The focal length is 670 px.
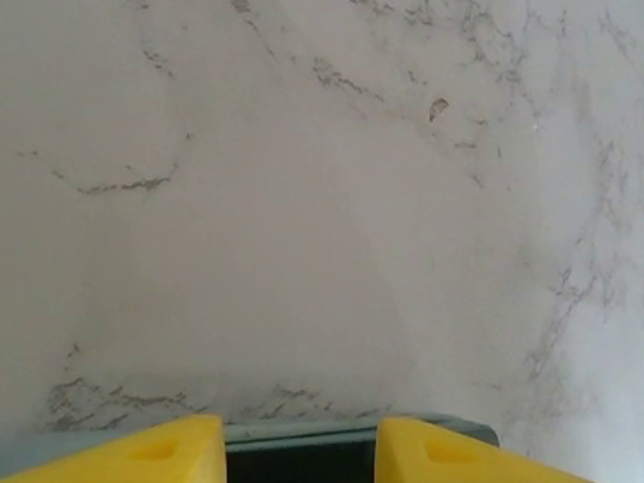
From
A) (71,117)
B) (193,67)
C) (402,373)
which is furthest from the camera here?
(402,373)

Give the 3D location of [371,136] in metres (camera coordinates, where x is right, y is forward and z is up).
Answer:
(0.013, 0.176, 0.027)

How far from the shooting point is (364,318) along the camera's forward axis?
0.169 m

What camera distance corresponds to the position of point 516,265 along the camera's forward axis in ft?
0.833

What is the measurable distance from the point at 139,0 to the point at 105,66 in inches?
0.60

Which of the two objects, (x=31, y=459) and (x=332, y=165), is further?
(x=332, y=165)

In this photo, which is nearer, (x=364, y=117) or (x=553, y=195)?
(x=364, y=117)

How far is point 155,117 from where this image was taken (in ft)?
0.386

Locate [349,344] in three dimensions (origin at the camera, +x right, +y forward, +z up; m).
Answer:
(0.006, 0.162, -0.025)

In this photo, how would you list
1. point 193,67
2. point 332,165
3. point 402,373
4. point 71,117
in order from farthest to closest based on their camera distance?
1. point 402,373
2. point 332,165
3. point 193,67
4. point 71,117

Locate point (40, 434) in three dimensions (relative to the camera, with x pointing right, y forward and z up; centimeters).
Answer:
(-4.1, 9.7, -2.8)

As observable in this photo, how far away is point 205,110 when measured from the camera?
0.420 feet

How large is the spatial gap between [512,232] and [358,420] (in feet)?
0.389

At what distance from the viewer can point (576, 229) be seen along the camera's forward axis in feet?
1.041

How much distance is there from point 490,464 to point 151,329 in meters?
0.062

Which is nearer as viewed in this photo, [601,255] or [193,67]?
[193,67]

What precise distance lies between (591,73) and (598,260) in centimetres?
9.8

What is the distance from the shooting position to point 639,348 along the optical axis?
412 mm

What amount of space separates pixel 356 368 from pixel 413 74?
88mm

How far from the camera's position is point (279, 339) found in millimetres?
142

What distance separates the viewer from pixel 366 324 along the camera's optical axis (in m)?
0.169

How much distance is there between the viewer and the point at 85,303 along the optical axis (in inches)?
4.09

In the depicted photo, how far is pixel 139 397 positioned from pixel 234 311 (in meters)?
0.027
